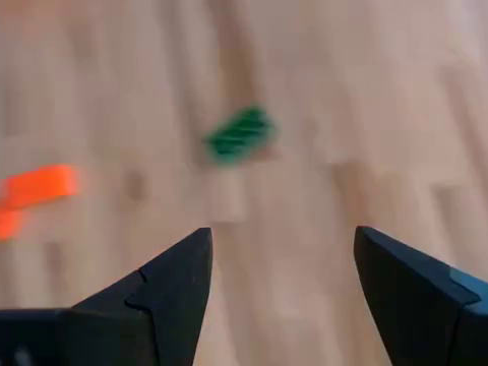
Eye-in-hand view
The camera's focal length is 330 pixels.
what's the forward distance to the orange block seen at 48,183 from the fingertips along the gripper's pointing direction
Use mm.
about 217 millimetres
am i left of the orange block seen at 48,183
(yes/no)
no
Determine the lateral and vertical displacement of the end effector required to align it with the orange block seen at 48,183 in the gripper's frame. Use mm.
224 millimetres to the left, then 62 millimetres down
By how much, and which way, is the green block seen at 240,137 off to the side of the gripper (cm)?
2.6 centimetres to the left
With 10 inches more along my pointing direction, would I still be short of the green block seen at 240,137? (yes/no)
no
